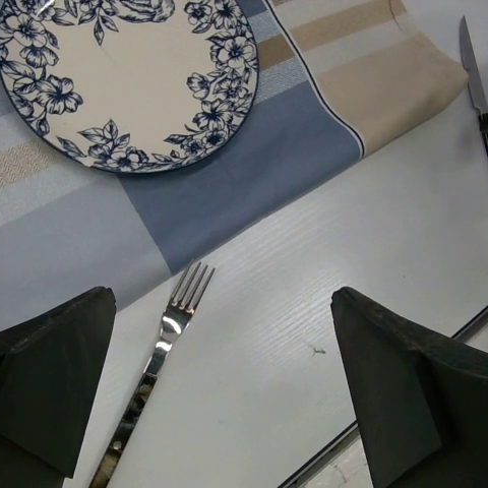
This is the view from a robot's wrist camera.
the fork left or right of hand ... Left.
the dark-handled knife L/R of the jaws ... Right.
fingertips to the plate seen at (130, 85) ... 26.7 cm.
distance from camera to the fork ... 34.2 cm.
